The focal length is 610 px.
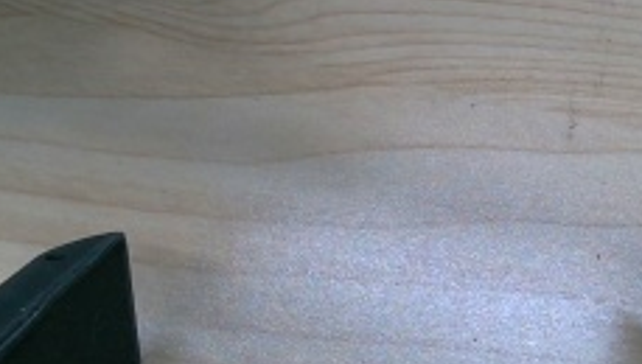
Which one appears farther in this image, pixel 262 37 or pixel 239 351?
pixel 262 37

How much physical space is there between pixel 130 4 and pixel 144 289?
0.04m

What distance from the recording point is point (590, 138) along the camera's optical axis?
0.07 meters

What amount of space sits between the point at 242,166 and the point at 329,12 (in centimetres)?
2.7

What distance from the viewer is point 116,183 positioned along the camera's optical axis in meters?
0.07

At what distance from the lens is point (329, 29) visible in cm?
8.2

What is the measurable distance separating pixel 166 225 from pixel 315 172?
0.02 meters

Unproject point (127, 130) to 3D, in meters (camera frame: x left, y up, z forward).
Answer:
(0.023, 0.006, 0.074)

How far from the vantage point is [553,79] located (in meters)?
0.08

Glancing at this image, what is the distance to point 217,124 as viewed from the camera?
74mm

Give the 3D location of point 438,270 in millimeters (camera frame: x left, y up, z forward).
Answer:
(-12, -9, 63)

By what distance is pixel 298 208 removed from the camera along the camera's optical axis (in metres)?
0.07

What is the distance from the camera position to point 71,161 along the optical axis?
0.07m

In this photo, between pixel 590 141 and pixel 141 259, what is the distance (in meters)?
0.05

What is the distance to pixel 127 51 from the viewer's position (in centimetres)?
8.1

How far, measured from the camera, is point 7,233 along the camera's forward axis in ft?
0.22

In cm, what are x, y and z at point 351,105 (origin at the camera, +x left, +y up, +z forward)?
(-0.4, 0.9, 7.5)

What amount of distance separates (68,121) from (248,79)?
0.02m

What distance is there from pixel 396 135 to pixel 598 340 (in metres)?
0.03
